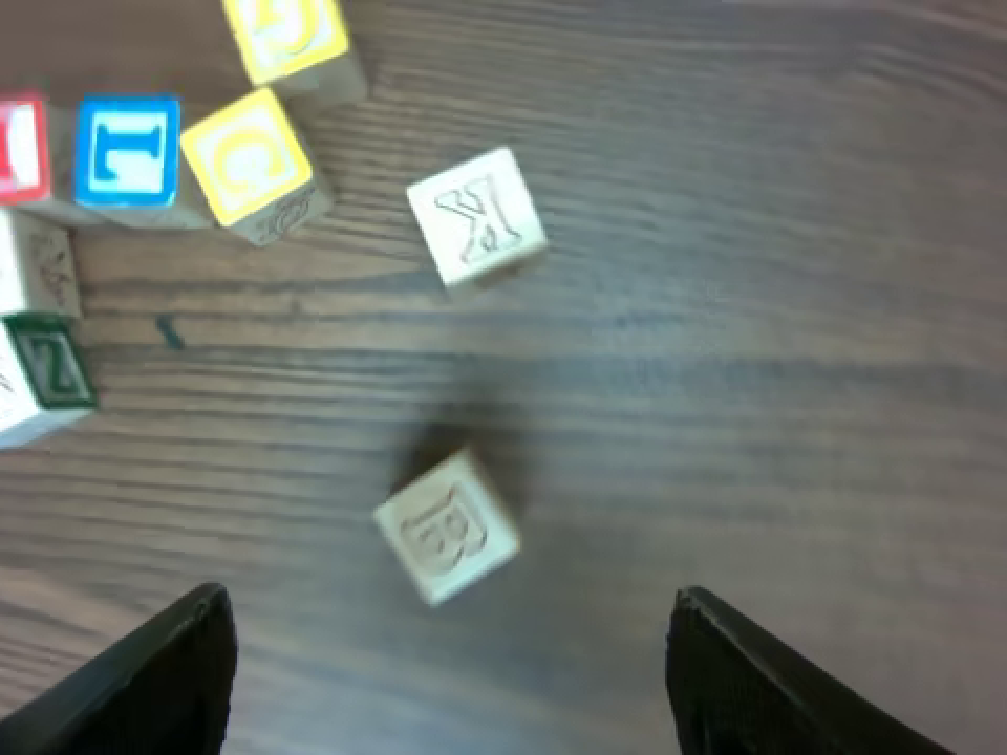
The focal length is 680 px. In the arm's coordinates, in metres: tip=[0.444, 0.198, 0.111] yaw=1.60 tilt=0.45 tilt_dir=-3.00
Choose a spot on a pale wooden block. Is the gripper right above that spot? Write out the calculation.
Pale wooden block: pixel (445, 523)
Spot straight below the gripper: (465, 511)
Error right in the image ≈ -0.006 m
Error up in the image ≈ -0.004 m
Image right, in the arm's axes = (cos(yaw), sin(yaw)) = (cos(1.60), sin(1.60)) = (-0.029, 1.000)
Image up, in the arm's axes = (-sin(yaw), cos(yaw)) = (-1.000, -0.029)
Move = error right × image right + error up × image up = -0.006 × (-0.029, 1.000) + (-0.004) × (-1.000, -0.029) = (0.004, -0.006) m
Target = tip + move = (0.444, 0.198) + (0.004, -0.006) = (0.448, 0.192) m
Distance to move = √(0.004² + (-0.006)²) = 0.007 m
Lined up (within 0.02 m)? 0.007 < 0.02, so yes
